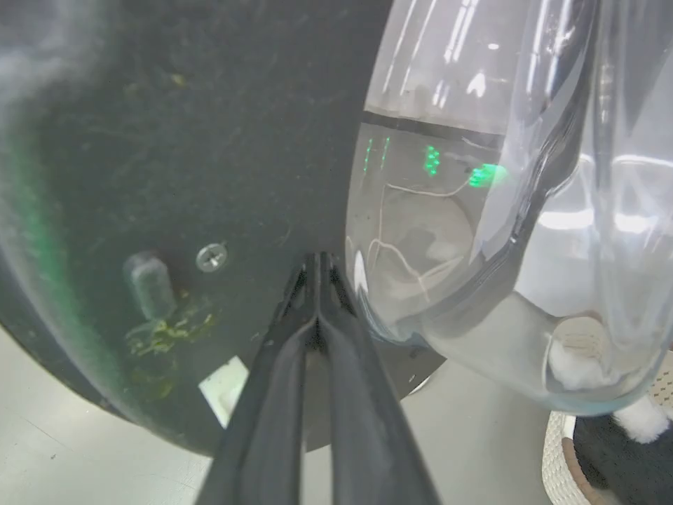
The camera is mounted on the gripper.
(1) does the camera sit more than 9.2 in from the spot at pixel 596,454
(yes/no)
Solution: yes
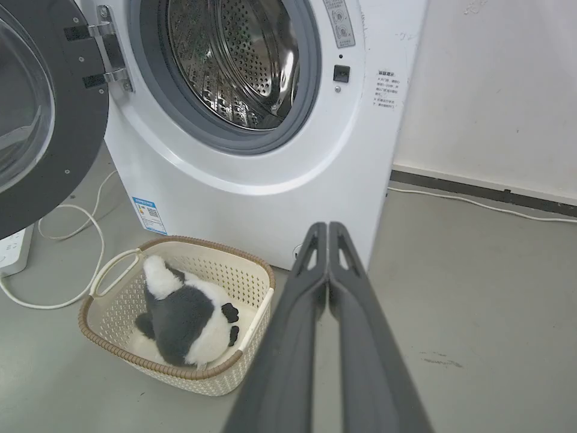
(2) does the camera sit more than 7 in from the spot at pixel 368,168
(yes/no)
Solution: yes
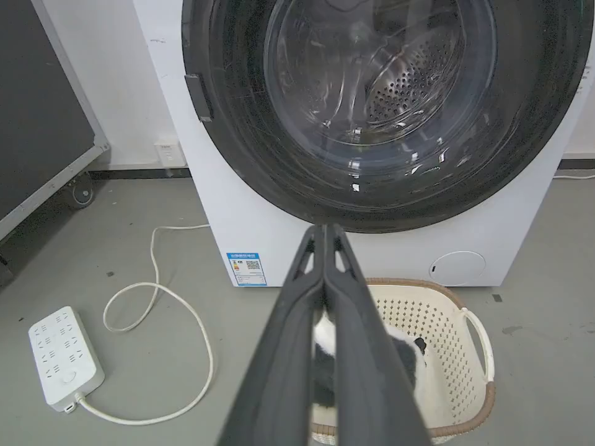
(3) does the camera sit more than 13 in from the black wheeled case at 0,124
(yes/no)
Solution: yes
